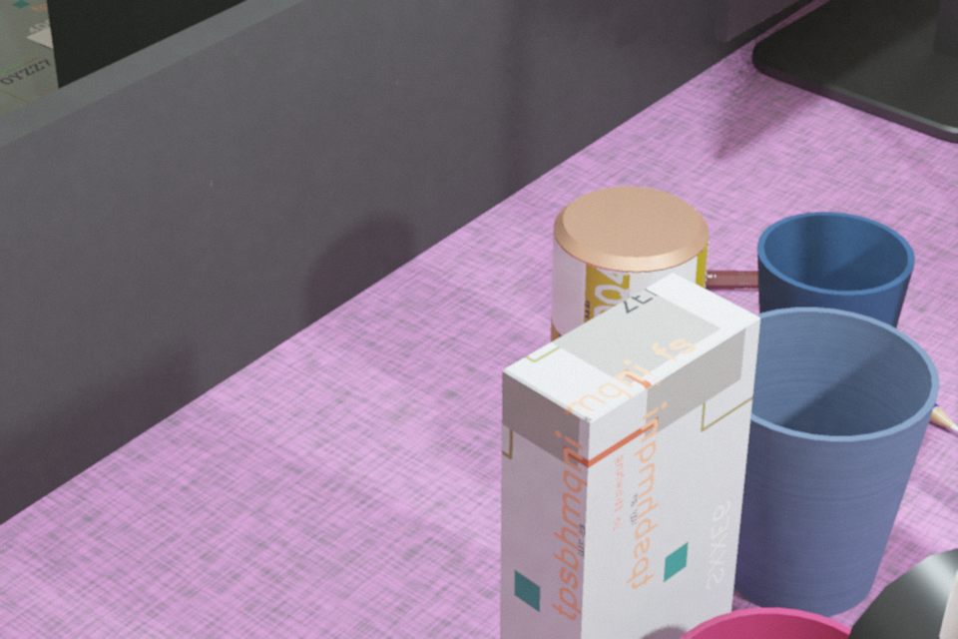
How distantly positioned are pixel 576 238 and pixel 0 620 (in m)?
0.284

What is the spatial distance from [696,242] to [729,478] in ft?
0.462

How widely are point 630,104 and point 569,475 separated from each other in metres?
0.541

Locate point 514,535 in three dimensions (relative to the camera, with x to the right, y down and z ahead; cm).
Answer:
(1.2, 7.5, 66.9)

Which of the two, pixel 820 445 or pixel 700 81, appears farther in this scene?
pixel 700 81

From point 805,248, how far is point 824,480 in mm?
168

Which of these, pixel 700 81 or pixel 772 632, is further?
pixel 700 81

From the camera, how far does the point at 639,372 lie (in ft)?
2.076

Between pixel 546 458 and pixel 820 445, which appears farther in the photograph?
pixel 820 445

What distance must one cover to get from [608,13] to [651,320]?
45.8 cm

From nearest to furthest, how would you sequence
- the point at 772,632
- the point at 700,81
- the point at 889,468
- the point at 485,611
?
the point at 772,632 < the point at 889,468 < the point at 485,611 < the point at 700,81

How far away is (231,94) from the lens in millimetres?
855

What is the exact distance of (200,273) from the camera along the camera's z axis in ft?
2.895

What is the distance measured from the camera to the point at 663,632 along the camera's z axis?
0.705 m

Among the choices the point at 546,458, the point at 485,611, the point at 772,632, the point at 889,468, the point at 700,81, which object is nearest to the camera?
the point at 546,458

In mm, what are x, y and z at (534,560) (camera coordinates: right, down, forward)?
(19, 83, 666)

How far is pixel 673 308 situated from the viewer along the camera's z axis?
0.664 m

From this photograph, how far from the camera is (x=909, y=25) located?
1.227 metres

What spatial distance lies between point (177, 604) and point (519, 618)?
0.579 ft

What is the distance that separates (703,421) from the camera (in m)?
0.662

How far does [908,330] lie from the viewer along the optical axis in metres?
0.961

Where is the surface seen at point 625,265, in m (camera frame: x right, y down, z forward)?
(0.060, -0.022, 0.789)

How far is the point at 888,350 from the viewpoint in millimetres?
784
